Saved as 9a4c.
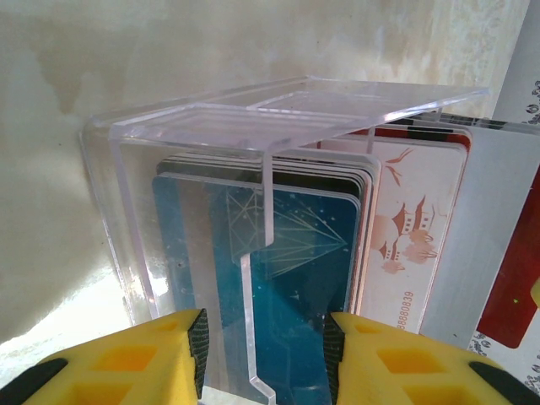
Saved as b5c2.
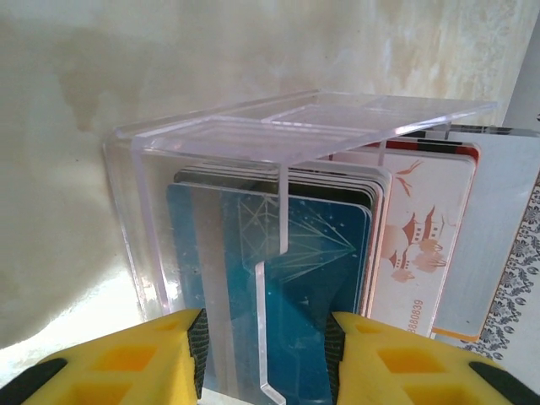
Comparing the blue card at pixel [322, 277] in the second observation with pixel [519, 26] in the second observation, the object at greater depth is pixel [519, 26] in the second observation.
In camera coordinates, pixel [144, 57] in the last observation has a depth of 86 mm.
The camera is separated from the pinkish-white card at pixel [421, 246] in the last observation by 104 mm.
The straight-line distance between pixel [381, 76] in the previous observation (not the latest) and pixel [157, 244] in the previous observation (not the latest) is 158 mm.
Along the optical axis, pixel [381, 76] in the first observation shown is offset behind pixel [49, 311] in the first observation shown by 100 mm.
